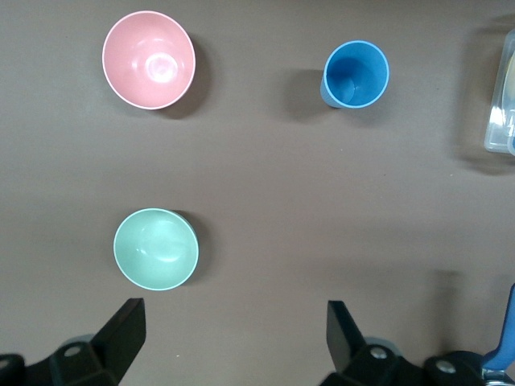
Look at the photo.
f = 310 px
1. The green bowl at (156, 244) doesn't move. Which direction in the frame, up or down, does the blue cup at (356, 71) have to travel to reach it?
Down.
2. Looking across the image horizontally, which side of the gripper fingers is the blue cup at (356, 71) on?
Right.
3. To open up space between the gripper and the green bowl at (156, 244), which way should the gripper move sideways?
Right.
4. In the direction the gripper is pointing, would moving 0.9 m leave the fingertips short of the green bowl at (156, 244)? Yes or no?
No.
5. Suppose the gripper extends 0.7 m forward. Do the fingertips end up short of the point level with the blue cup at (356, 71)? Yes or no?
No.
